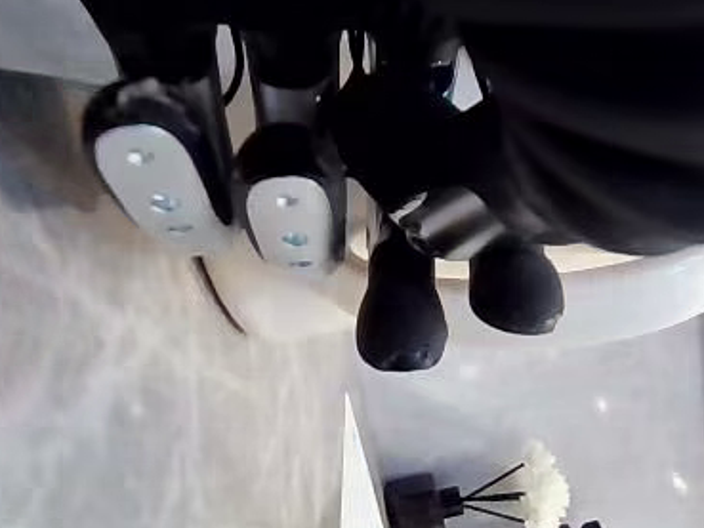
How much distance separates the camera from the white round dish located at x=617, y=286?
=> 0.161 m
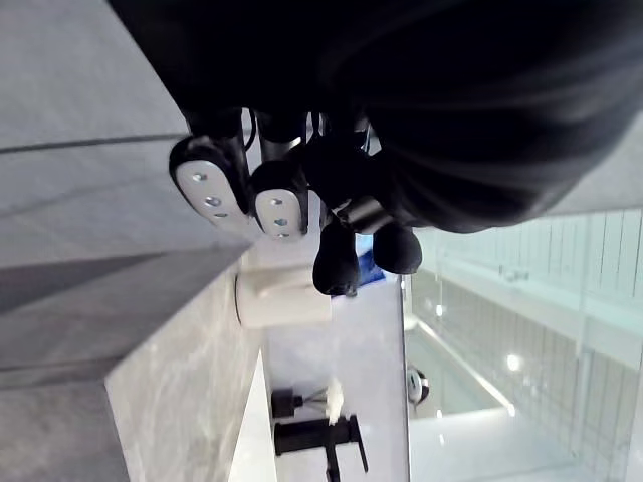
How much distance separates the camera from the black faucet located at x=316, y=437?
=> 0.587 m
